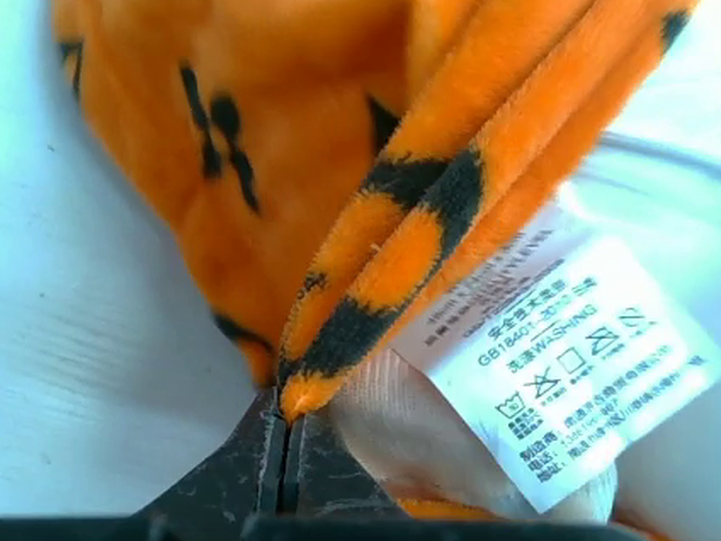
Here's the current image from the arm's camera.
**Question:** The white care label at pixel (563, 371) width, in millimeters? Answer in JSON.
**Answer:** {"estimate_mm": 51}

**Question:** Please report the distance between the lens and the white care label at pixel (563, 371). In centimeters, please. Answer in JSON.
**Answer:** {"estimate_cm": 14.2}

